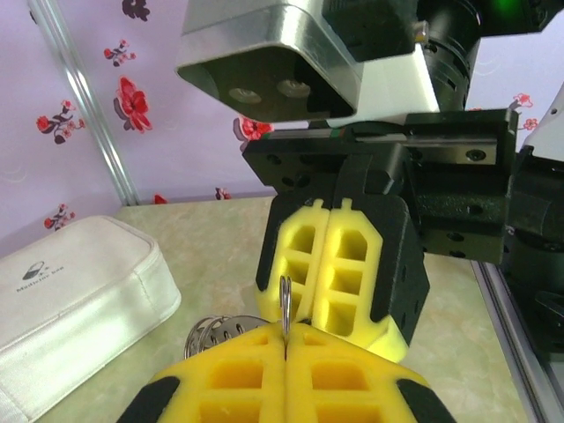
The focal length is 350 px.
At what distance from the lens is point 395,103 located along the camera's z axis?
0.416ft

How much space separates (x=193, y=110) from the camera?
727 mm

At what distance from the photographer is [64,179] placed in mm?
710

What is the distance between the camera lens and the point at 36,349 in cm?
34.2

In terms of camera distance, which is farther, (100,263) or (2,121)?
(2,121)

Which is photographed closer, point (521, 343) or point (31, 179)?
point (521, 343)

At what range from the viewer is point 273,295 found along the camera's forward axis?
125 mm

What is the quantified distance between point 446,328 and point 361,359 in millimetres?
341

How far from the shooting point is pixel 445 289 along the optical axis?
40.7 centimetres

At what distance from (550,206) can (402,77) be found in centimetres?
26.7

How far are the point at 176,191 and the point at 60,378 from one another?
52.9 cm

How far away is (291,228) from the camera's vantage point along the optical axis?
5.07 inches

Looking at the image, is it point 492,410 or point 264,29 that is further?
point 492,410

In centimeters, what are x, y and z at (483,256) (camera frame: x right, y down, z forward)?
(8.3, 1.9, 14.2)

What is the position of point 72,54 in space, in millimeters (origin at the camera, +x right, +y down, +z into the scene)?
(-436, -327, 714)

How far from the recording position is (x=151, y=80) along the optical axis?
71.5cm

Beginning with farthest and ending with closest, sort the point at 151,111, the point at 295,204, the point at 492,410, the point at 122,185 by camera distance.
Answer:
the point at 122,185
the point at 151,111
the point at 492,410
the point at 295,204

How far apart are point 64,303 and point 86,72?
56.7cm

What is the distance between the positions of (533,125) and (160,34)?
2.291ft

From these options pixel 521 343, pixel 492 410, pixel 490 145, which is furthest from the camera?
pixel 521 343

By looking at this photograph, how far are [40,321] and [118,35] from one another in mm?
572

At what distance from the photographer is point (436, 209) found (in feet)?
0.44

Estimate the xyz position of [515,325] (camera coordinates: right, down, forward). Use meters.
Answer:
(0.236, 0.115, 0.346)
